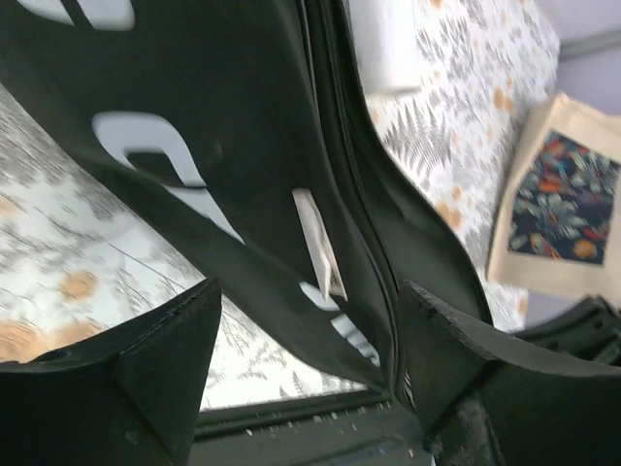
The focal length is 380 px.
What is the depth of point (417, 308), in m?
0.12
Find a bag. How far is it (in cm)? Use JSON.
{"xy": [557, 237], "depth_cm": 59.6}
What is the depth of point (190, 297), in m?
0.12
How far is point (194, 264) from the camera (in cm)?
30.1
